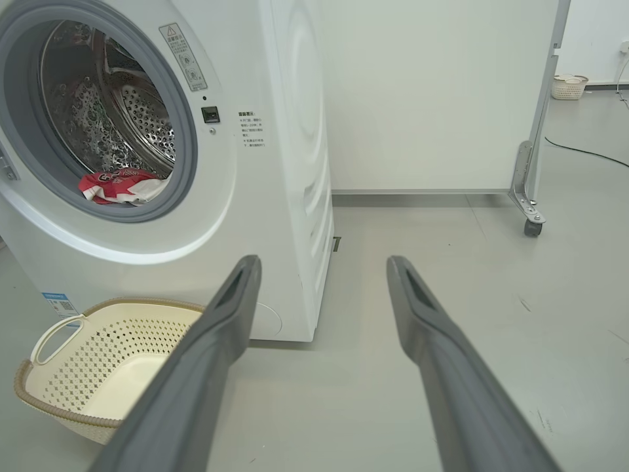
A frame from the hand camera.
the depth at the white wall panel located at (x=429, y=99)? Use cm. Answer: 88.2 centimeters
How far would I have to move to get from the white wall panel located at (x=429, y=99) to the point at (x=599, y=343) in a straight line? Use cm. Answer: 67.8 centimeters
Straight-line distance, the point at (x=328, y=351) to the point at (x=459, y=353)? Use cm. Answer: 57.3 centimeters
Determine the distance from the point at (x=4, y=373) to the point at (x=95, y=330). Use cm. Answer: 27.9 centimeters
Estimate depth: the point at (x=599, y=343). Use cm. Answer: 56.5 centimeters
